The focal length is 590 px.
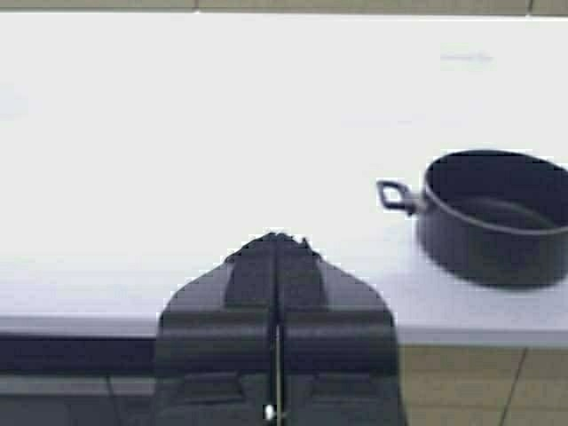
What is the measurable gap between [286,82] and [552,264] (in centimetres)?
60.2

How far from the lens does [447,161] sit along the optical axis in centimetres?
87.8

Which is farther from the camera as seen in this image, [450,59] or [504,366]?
[450,59]

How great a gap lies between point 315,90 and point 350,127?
9.8cm

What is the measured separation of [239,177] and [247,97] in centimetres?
20.5

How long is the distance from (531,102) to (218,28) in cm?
60.6

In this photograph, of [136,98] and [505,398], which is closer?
[505,398]

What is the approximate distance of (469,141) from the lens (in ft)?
3.708

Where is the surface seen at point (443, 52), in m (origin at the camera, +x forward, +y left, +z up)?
(1.095, -0.295, 0.328)

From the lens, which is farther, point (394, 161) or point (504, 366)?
point (394, 161)

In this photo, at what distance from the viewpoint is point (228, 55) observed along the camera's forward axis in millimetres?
1103

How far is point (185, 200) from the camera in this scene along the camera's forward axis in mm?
939

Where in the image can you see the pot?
[497, 223]

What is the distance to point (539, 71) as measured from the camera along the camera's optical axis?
1109 millimetres

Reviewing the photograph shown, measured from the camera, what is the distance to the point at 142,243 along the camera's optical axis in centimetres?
84.0

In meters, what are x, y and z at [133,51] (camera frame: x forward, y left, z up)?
(1.100, 0.279, 0.332)

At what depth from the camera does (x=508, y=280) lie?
29.18 inches

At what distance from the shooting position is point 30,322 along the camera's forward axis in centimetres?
72.9
